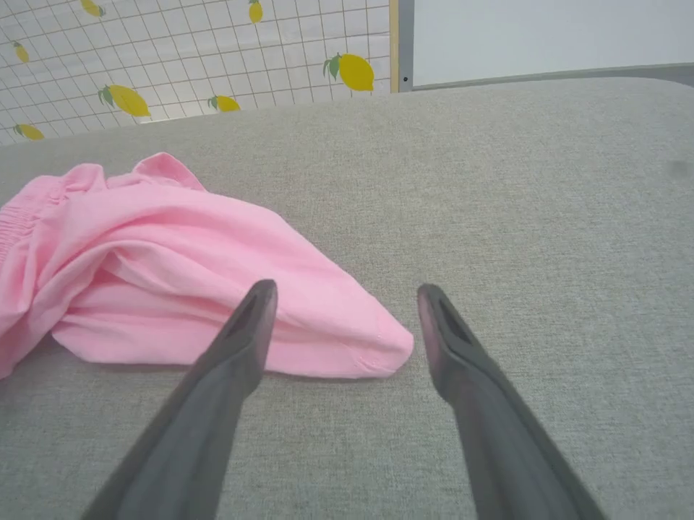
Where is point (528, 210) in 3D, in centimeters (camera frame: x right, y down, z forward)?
(12.3, -3.4, 24.6)

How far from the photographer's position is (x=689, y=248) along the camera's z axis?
0.22 meters

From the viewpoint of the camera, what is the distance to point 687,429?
0.16 meters

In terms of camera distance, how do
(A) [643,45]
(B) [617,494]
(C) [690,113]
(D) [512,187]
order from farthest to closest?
(A) [643,45] > (C) [690,113] > (D) [512,187] > (B) [617,494]

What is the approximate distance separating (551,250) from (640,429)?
0.10 meters

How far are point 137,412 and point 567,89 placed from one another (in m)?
0.45

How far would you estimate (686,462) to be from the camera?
0.500 feet

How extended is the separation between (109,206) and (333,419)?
15.9 centimetres

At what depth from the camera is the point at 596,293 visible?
0.665 feet

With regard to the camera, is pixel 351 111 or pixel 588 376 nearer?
pixel 588 376

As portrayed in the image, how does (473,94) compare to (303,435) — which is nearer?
(303,435)

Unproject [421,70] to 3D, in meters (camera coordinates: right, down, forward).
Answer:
(0.184, -0.475, 0.889)

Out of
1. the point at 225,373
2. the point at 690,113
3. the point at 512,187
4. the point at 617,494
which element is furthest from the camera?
the point at 690,113

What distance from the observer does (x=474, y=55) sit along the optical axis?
2.836 feet

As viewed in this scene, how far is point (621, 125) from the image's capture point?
307 millimetres

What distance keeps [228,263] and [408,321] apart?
0.334ft

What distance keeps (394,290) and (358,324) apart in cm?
4.8

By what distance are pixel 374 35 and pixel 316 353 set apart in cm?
71.7

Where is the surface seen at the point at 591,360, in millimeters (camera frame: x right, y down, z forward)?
(122, 50, 181)

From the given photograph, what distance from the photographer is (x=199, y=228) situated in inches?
7.47

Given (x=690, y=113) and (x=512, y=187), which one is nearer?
(x=512, y=187)

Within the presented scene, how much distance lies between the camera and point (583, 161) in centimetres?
27.6

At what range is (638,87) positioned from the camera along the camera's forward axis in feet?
1.16
